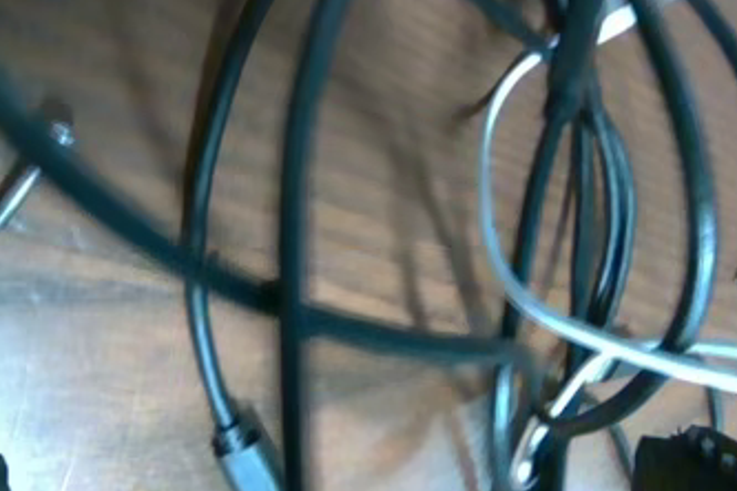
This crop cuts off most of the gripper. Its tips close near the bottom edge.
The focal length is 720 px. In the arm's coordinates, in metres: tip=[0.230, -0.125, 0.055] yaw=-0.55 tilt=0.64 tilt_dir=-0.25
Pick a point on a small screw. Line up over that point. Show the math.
Small screw: pixel (12, 193)
Spot straight below the gripper: (123, 312)
Gap right in the image ≈ -0.019 m
Gap up in the image ≈ 0.028 m
Image right, in the arm's axes = (cos(yaw), sin(yaw)) = (cos(-0.55), sin(-0.55)) = (0.853, -0.523)
Image up, in the arm's axes = (-sin(yaw), cos(yaw)) = (0.523, 0.853)
Move = gap right * image right + gap up * image up = -0.019 * (0.853, -0.523) + 0.028 * (0.523, 0.853) = (-0.002, 0.034) m
Goal = tip + move = (0.230, -0.125) + (-0.002, 0.034) = (0.228, -0.091) m
Distance to move = sqrt((-0.002)^2 + 0.034^2) = 0.034 m
Already lined up (within 0.02 m)? 0.034 >= 0.02, so no
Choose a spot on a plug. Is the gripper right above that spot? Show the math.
Plug: pixel (248, 454)
Spot straight below the gripper: (123, 312)
Gap right in the image ≈ 0.025 m
Gap up in the image ≈ -0.039 m
Image right, in the arm's axes = (cos(yaw), sin(yaw)) = (cos(-0.55), sin(-0.55)) = (0.853, -0.523)
Image up, in the arm's axes = (-sin(yaw), cos(yaw)) = (0.523, 0.853)
Move = gap right * image right + gap up * image up = 0.025 * (0.853, -0.523) + (-0.039) * (0.523, 0.853) = (0.001, -0.046) m
Goal = tip + move = (0.230, -0.125) + (0.001, -0.046) = (0.231, -0.171) m
Distance to move = sqrt(0.001^2 + (-0.046)^2) = 0.046 m
Lined up (within 0.02 m)? 0.046 >= 0.02, so no
